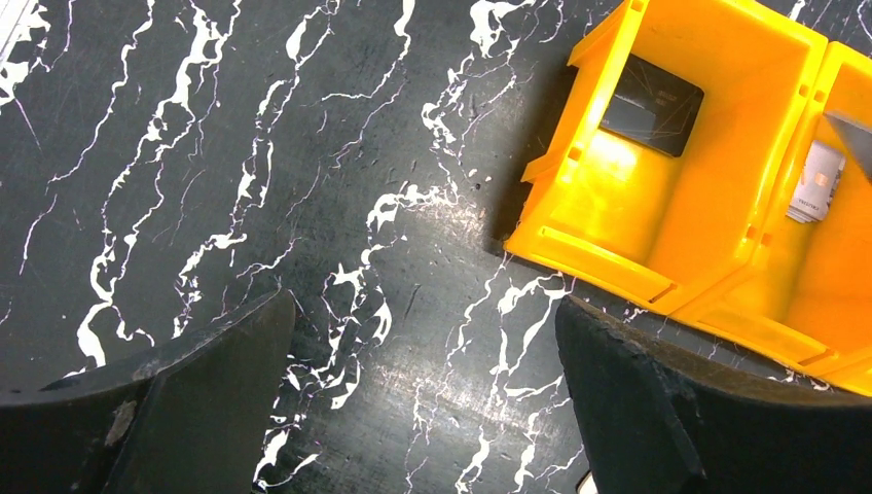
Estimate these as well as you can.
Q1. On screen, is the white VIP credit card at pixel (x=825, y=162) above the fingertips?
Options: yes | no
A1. yes

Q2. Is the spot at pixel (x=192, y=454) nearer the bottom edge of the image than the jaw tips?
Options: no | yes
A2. yes

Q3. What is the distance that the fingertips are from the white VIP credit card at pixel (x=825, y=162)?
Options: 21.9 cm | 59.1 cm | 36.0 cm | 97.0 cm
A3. 36.0 cm

